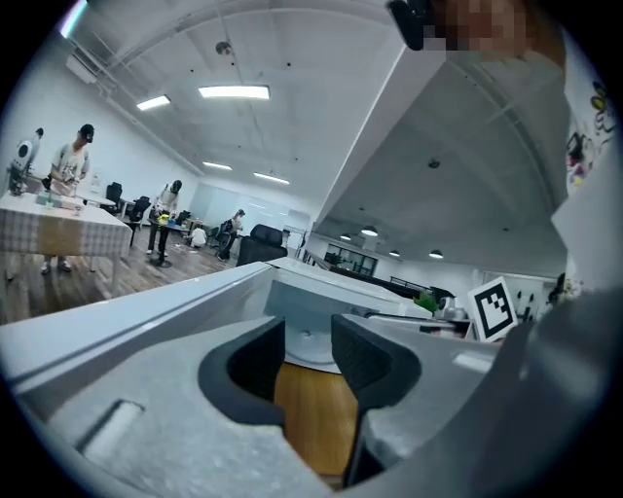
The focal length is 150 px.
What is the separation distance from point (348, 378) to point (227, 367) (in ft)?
0.286

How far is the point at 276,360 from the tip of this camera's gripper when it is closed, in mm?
51

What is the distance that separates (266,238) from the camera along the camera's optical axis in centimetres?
150.3

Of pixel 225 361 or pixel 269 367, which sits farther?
pixel 269 367

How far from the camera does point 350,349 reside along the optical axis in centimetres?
8.5

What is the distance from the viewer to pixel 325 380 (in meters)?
0.316

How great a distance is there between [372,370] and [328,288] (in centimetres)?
26.6

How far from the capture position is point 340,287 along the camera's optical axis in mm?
327

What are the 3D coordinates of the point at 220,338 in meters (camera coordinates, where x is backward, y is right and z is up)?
(-0.064, -0.049, -0.050)

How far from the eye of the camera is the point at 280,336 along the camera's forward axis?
0.098 m

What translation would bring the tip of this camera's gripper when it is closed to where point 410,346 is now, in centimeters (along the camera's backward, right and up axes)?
(5.4, 4.1, 0.3)

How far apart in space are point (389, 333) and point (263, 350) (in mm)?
78

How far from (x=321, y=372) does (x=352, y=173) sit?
1.987 metres

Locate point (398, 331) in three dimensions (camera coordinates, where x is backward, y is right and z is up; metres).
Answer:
(-0.075, 0.054, -0.053)

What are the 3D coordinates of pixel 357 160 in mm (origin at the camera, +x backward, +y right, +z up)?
(-1460, 517, 961)

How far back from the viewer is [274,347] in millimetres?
91

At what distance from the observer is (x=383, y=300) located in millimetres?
322

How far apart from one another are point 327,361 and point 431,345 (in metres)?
0.402

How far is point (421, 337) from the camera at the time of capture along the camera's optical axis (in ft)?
0.206

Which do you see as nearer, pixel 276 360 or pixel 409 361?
pixel 409 361

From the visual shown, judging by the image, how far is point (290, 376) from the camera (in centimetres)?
30.3

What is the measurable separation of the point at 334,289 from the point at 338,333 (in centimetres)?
23.1

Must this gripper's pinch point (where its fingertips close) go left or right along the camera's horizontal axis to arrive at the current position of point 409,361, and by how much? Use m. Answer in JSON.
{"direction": "right", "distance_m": 0.035}
